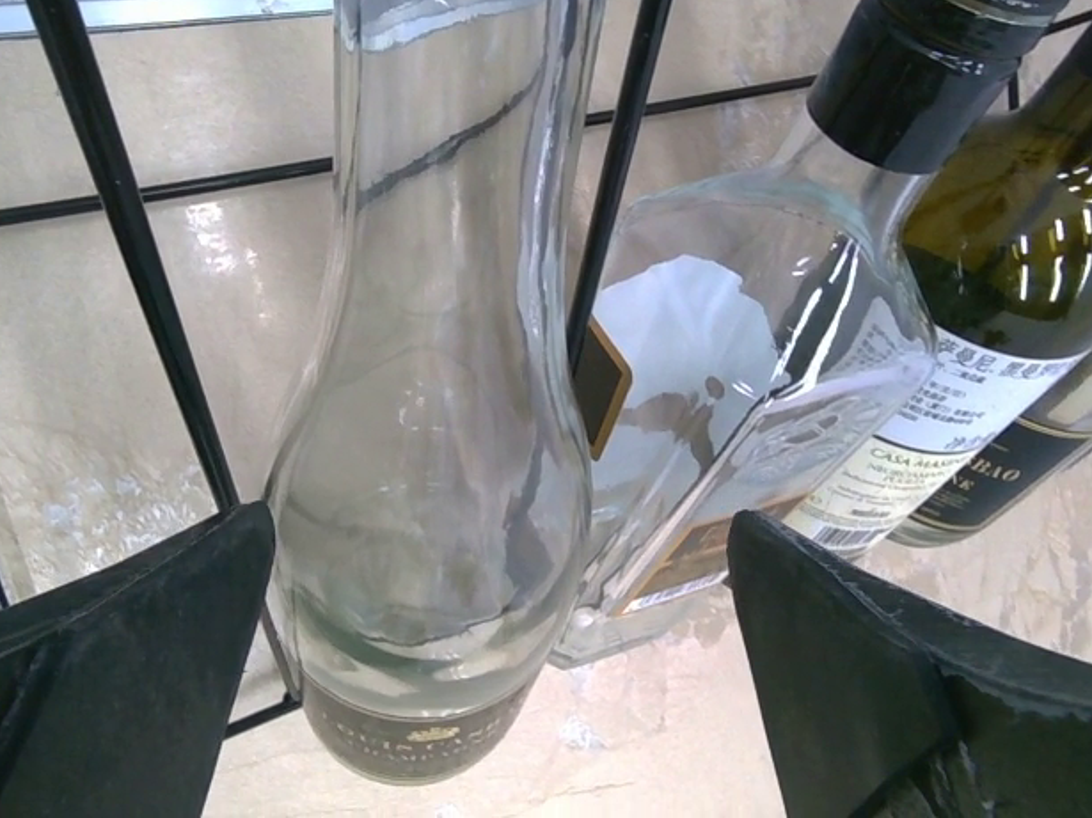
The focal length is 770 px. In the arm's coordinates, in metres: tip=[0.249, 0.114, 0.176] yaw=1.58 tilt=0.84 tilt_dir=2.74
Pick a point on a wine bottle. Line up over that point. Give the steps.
Wine bottle: at (1032, 219)
Spot straight below the gripper: (342, 423)
Error right in the image ≈ 0.138 m
Error up in the image ≈ 0.066 m
Image right, in the arm's axes = (cos(yaw), sin(yaw)) = (cos(1.58), sin(1.58)) = (-0.009, 1.000)
Image up, in the arm's axes = (-sin(yaw), cos(yaw)) = (-1.000, -0.009)
Move = error right × image right + error up × image up = 0.138 × (-0.009, 1.000) + 0.066 × (-1.000, -0.009) = (-0.067, 0.137) m
Goal = tip + move = (0.249, 0.114) + (-0.067, 0.137) = (0.182, 0.251) m
Distance to move = √((-0.067)² + 0.137²) = 0.153 m
Lined up already (within 0.02 m)? 0.153 ≥ 0.02, so no
